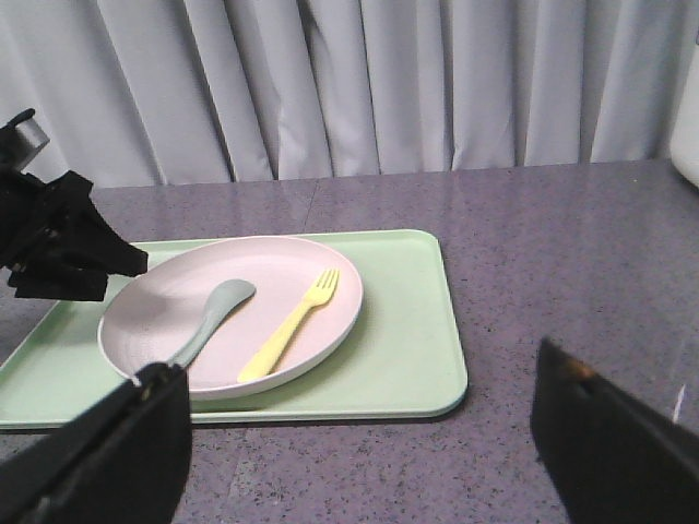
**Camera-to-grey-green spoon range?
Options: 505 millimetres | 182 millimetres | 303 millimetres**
505 millimetres

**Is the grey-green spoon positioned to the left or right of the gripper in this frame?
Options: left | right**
left

